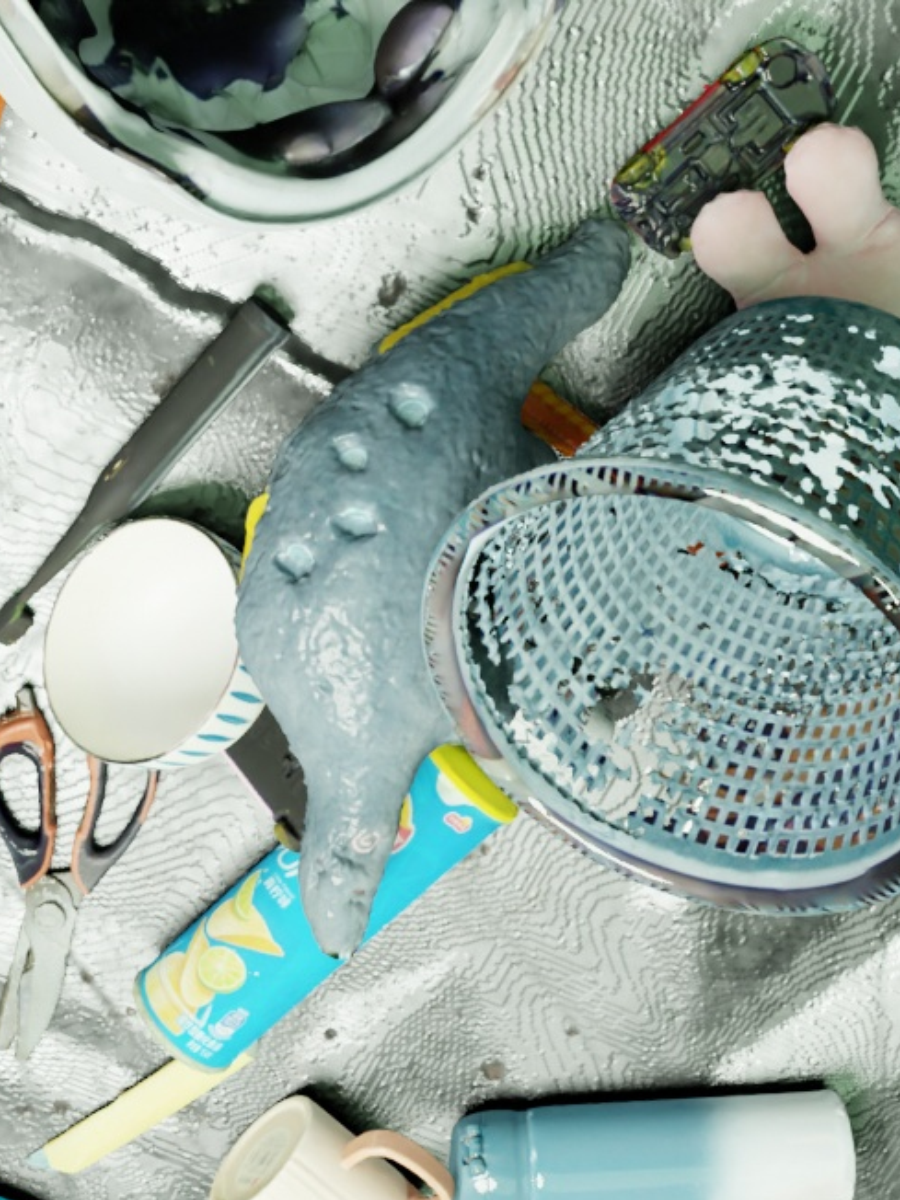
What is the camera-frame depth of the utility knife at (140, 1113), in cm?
92.7
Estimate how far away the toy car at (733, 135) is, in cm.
74.6
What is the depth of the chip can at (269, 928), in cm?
85.3
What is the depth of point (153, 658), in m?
0.759
